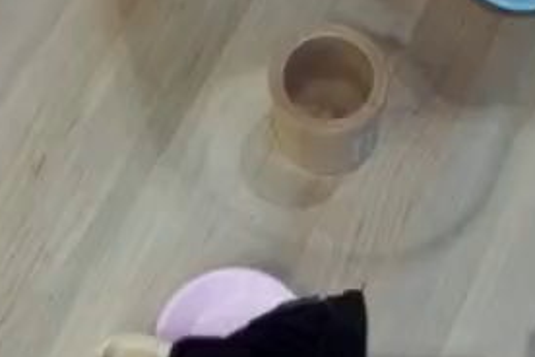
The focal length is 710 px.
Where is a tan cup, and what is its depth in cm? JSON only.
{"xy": [328, 74], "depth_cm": 36.8}
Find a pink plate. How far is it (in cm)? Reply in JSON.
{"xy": [229, 295], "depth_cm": 36.2}
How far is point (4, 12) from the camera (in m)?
0.398
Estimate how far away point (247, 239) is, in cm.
37.7
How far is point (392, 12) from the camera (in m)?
0.413
